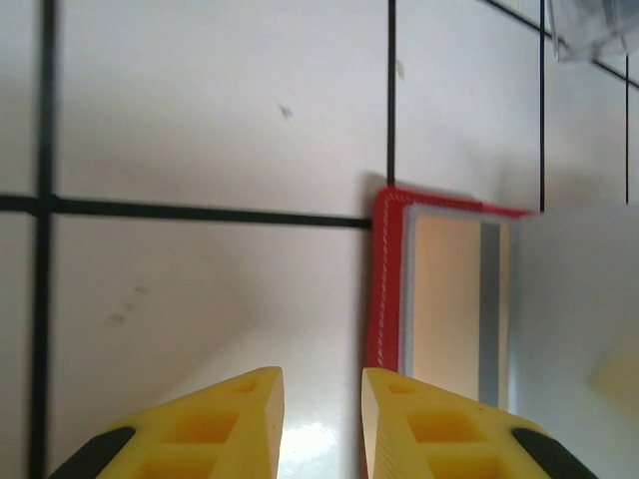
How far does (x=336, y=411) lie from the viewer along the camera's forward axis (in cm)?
12.5

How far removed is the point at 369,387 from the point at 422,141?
3.89 inches

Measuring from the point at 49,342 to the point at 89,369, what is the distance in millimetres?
10

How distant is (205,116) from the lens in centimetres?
10.3

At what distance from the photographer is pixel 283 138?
115 mm

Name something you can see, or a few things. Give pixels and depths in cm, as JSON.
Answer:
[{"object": "pale orange card", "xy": [445, 299], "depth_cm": 14.3}, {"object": "card holder", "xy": [383, 280], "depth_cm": 12.7}]

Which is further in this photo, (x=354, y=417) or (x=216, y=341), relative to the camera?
(x=354, y=417)

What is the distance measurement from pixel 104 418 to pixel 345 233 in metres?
0.082

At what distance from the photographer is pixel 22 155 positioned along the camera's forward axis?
8.2 centimetres

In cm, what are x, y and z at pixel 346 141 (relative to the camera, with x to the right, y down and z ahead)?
(0.9, -3.3, 12.8)

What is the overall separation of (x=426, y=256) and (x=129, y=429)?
0.104m

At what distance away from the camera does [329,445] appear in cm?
12.3

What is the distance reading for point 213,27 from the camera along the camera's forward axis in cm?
10.4

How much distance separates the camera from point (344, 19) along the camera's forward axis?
12.7 centimetres

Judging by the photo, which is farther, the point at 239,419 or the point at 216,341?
the point at 216,341

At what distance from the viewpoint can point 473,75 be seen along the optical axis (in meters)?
0.163

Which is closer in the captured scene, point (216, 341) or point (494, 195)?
point (216, 341)

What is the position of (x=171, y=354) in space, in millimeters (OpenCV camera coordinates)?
(-36, 28, 98)
